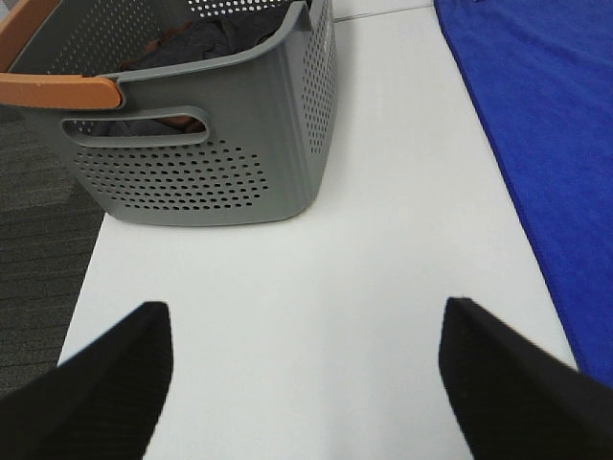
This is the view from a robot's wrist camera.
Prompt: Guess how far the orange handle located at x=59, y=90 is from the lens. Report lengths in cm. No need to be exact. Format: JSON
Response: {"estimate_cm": 33}

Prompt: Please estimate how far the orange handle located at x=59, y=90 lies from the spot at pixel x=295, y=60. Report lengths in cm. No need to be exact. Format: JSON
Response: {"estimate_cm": 17}

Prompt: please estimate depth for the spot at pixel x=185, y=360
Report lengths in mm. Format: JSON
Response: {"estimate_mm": 388}

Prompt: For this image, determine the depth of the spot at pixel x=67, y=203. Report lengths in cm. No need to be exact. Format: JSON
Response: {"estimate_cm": 152}

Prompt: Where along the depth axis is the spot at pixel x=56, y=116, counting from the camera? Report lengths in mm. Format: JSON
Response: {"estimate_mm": 360}

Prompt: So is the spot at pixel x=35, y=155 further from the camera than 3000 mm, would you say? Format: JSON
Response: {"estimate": false}

